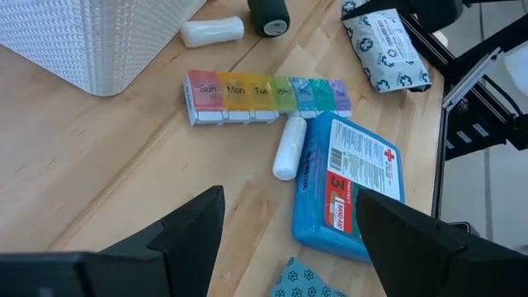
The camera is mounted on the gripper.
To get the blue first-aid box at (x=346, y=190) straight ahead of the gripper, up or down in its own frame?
Down.
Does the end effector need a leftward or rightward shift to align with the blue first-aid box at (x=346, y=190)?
Right.
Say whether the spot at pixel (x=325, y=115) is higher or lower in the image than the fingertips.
Higher.
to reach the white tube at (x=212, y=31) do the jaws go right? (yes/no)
No.
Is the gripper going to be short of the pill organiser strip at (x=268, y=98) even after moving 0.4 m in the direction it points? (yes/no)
No.
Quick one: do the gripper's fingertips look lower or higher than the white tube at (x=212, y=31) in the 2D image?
Lower.
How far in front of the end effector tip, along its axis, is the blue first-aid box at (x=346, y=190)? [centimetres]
16 cm.
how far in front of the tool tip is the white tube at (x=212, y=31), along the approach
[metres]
0.24 m.
